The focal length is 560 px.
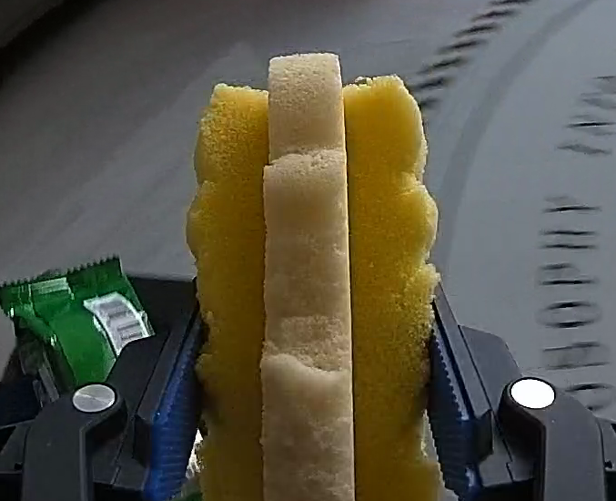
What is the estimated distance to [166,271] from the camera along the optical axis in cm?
88.1

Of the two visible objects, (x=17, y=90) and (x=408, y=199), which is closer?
(x=408, y=199)

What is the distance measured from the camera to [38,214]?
105.1cm

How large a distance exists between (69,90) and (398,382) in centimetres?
142.5

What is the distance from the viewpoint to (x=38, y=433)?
7.2 cm

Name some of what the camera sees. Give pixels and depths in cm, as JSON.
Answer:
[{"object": "yellow sponge", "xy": [313, 321], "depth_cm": 9.3}]

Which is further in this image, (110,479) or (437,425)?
(437,425)

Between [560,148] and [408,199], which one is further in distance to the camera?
[560,148]

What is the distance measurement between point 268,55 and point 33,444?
46.15 inches

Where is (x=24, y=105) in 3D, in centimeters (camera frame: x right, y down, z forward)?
(-77.1, -36.4, 133.2)

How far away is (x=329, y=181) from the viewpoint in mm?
97

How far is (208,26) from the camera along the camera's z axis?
1292 mm

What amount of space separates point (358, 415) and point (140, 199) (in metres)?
0.962

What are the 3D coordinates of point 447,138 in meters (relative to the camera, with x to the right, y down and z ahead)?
(0.086, -0.067, 0.333)

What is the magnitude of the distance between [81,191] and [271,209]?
1.063 meters

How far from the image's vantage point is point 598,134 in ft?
0.994

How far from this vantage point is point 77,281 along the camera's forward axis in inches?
8.27

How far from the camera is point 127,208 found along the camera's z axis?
0.991 m
